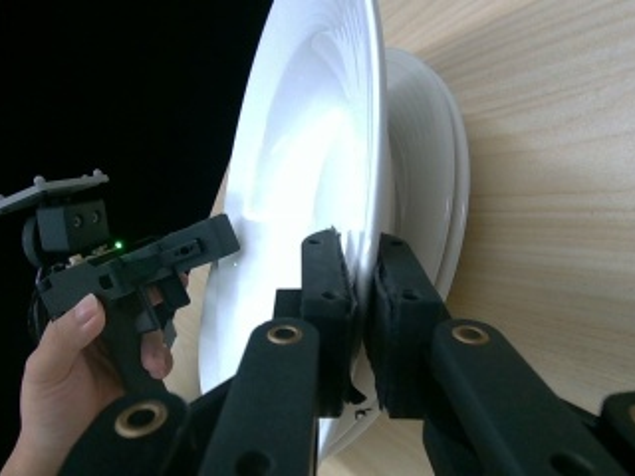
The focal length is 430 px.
Give an estimate of the distance between the top plate at x=310, y=149 and the spot at pixel x=415, y=221.
Answer:
0.096m
What distance separates the top plate at x=310, y=149 from the camera?
Answer:
0.229m
What's the z-distance of the spot at pixel x=415, y=221 from the camera?
Answer:
0.151m
How far off is the spot at pixel x=503, y=373 from whoever took this picture?
Answer:
0.061m
Find the distance between the spot at pixel x=503, y=74 and the camera.
Answer:
0.197m
The spot at pixel x=165, y=244 and the spot at pixel x=542, y=114: which of them is farther from the lens?
Answer:
the spot at pixel x=165, y=244
dist the spot at pixel x=487, y=233 to the spot at pixel x=272, y=268?
Answer:
0.111m
How far away from the viewer does the spot at pixel x=487, y=233 sit?
Answer:
0.176m
